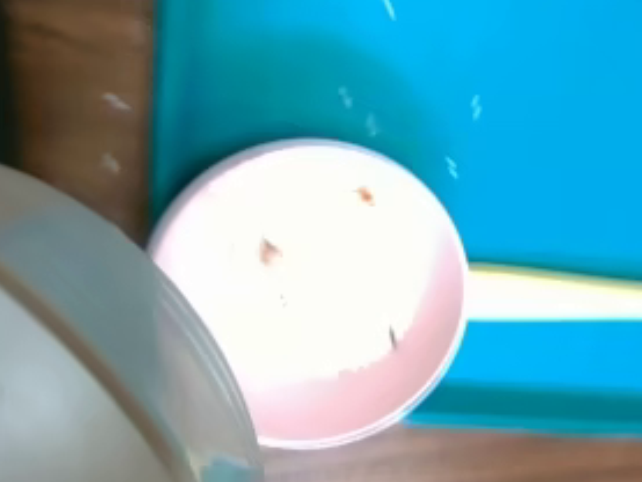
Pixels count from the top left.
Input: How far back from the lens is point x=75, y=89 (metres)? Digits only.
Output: 0.289
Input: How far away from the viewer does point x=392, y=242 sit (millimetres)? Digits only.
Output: 301
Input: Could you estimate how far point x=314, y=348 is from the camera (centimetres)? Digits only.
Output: 31.6
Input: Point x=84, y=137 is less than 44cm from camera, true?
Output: yes
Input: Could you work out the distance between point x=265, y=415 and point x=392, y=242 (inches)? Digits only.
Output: 3.4
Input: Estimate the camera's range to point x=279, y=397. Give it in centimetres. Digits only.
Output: 30.7
